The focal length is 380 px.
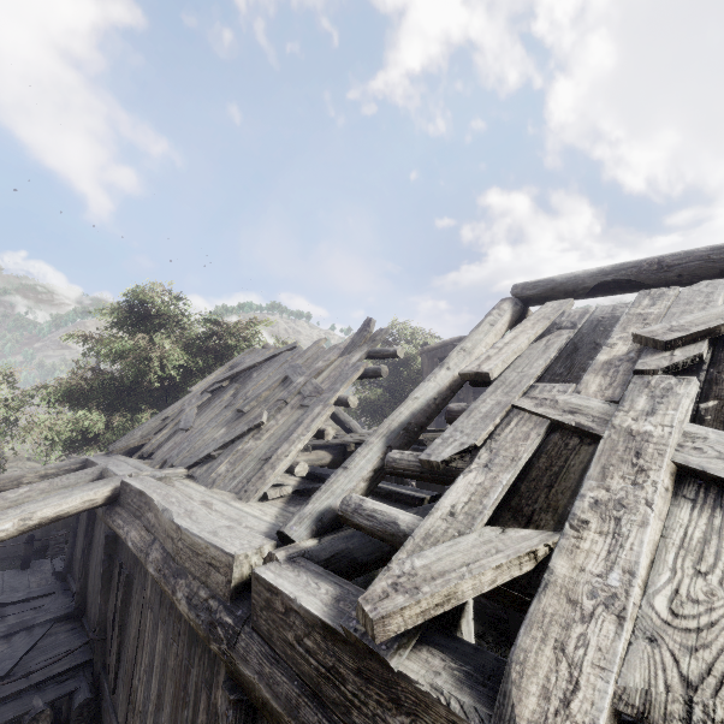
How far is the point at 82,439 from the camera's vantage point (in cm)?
1520

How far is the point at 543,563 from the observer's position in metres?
1.93

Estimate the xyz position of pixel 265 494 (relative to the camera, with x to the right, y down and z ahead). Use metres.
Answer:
(-1.34, 1.85, 5.42)

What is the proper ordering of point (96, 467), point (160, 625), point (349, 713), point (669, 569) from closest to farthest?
1. point (669, 569)
2. point (349, 713)
3. point (160, 625)
4. point (96, 467)

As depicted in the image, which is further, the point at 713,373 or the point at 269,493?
the point at 269,493

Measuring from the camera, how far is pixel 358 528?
2899 mm

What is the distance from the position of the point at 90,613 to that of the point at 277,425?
5.00 m

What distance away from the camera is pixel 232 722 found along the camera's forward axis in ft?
9.37

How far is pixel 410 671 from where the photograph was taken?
179cm

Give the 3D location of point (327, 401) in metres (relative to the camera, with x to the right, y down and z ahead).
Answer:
(-0.60, 0.69, 6.77)

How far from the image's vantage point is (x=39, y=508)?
5.86m

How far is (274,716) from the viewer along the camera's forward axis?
8.05 feet

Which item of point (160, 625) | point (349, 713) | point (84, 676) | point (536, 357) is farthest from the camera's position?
point (84, 676)

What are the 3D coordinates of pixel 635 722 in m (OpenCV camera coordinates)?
(1.02, 1.34, 1.44)

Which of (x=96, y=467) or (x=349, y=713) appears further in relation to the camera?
(x=96, y=467)

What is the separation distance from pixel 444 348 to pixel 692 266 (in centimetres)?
1661

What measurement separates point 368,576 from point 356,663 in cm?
1370

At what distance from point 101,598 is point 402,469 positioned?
614cm

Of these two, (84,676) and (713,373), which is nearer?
(713,373)

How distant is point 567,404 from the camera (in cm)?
297

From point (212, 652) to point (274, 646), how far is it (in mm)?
1258

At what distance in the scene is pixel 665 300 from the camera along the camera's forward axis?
410 cm

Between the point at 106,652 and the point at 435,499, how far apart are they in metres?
5.76
